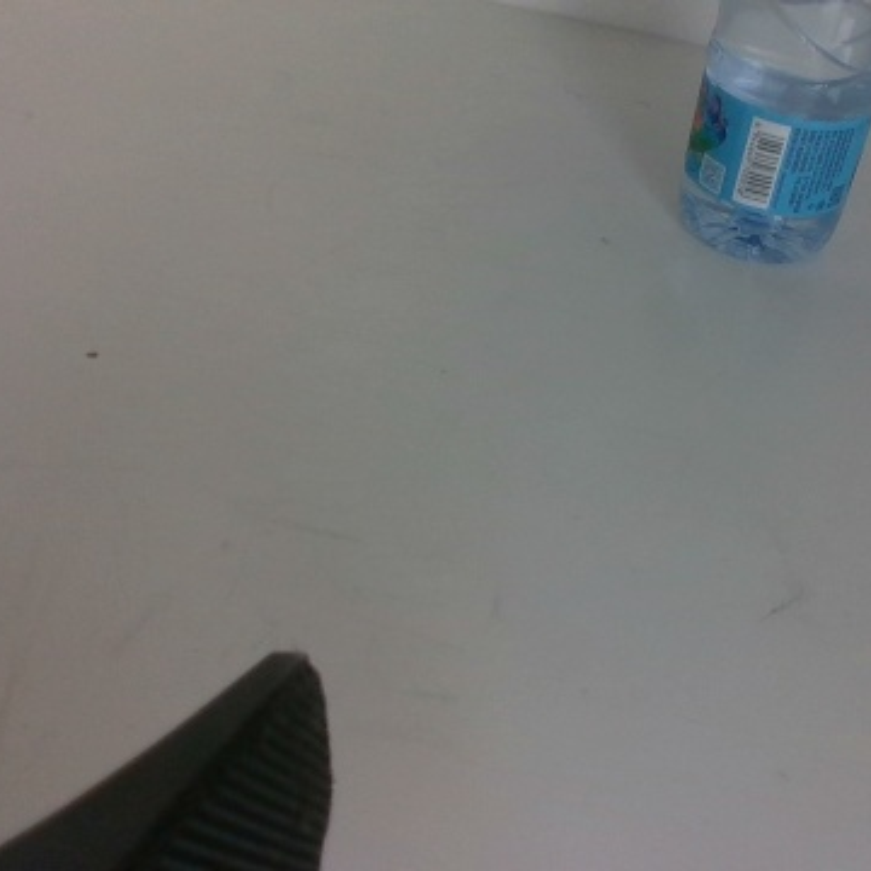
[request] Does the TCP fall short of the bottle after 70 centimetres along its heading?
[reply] nope
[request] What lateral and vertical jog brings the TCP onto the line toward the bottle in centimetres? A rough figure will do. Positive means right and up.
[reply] (6, 6)
